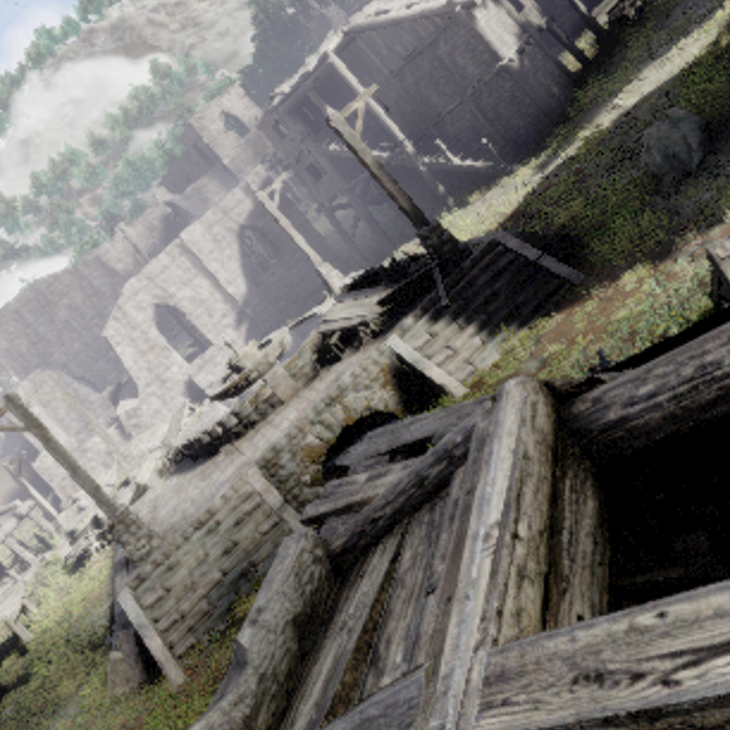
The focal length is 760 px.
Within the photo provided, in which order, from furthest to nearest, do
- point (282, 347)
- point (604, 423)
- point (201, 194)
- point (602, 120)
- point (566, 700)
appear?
point (201, 194), point (602, 120), point (282, 347), point (604, 423), point (566, 700)

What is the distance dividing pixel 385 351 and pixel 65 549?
18.3 metres

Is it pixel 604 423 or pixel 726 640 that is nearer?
pixel 726 640

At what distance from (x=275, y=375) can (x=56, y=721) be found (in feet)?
31.2

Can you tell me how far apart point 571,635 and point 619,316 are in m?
12.1

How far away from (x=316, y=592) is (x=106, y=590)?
66.7 feet

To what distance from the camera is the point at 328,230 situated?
165 feet

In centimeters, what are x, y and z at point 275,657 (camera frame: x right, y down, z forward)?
(-63, 188, 514)

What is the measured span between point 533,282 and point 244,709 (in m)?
14.2

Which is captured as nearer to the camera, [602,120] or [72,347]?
[602,120]

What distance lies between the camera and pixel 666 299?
1373cm

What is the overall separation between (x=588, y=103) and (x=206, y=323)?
22.6m

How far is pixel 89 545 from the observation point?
2810 centimetres

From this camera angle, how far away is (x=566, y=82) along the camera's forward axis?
111 ft

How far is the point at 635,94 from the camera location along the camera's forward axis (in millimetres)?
27247

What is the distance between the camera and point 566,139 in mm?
29773

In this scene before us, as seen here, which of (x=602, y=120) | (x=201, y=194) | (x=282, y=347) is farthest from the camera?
(x=201, y=194)

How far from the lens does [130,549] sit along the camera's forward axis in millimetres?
16640

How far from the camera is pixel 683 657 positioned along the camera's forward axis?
8.72 feet

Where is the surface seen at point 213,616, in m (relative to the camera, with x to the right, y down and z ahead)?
(-3.12, 4.94, 15.41)

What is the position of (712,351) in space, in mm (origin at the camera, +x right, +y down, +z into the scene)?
(1922, -107, 4699)

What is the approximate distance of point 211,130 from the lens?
65.7m

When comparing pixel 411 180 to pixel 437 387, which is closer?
pixel 437 387
